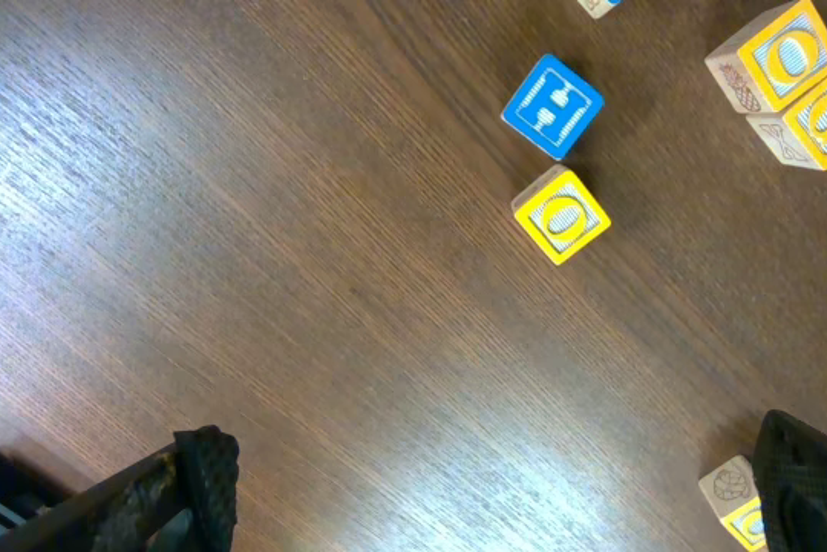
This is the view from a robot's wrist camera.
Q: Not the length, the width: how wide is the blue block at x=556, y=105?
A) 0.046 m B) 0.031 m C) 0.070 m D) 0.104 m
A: B
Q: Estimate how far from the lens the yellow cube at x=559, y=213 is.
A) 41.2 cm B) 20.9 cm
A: B
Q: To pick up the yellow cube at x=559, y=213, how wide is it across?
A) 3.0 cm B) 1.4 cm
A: A
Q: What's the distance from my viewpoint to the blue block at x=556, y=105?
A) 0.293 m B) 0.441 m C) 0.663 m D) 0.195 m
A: D
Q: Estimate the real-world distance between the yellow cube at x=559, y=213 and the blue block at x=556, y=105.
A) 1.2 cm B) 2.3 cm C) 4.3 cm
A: C
